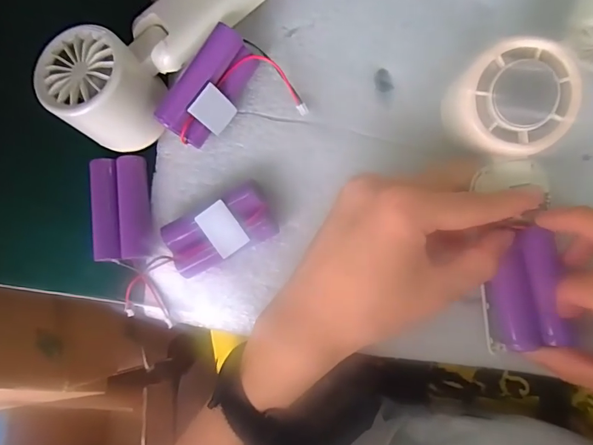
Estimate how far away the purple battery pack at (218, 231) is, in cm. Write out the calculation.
Edges: (171, 253), (268, 203)
Real span ≈ 6.7 cm
Span in the image = √((268 − 171)² + (253 − 203)²) = 109 px
Focal length ≈ 430 px
Depth = focal length × real span ÷ span in the image = 430 × 6.7 ÷ 109 = 26.4 cm
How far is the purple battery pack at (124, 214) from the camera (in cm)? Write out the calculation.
Edges: (119, 156), (125, 260)
Real span ≈ 6.7 cm
Span in the image = √((125 − 119)² + (260 − 156)²) = 104 px
Depth = focal length × real span ÷ span in the image = 430 × 6.7 ÷ 104 = 27.7 cm
